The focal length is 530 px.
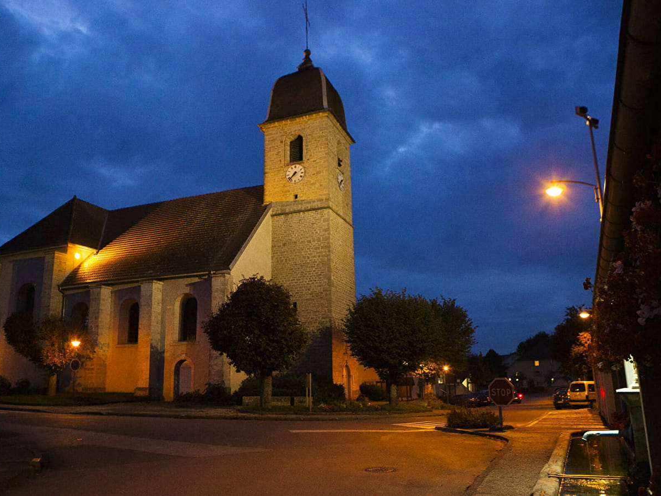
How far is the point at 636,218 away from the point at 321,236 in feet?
93.6

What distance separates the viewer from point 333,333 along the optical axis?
30.5 metres

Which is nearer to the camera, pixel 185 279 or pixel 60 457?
pixel 60 457

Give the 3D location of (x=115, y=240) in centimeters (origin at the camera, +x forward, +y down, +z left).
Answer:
(3719, -53, 1539)

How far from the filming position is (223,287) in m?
28.5

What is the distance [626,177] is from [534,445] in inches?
354

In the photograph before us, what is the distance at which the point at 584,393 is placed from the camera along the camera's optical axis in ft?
101

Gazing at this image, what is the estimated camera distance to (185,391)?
30224mm

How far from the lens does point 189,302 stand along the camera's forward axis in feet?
103

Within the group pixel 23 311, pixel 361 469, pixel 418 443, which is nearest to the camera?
pixel 361 469

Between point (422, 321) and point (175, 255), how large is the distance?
609 inches

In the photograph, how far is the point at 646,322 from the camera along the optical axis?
12.6ft

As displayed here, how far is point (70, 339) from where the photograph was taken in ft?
98.7

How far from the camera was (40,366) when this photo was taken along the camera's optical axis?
3019cm

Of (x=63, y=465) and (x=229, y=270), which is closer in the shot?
(x=63, y=465)

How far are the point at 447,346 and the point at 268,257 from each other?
44.4ft

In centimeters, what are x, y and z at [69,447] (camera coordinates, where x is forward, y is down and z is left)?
(1233, 473, 621)

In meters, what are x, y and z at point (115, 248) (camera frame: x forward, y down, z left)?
(36.33, 0.02, 14.99)

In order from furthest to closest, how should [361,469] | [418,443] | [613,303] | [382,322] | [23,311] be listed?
1. [23,311]
2. [382,322]
3. [418,443]
4. [361,469]
5. [613,303]

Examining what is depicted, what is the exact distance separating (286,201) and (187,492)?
89.4 feet

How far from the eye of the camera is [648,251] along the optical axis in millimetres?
3721

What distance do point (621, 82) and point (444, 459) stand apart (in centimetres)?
877

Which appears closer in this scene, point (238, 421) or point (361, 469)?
point (361, 469)
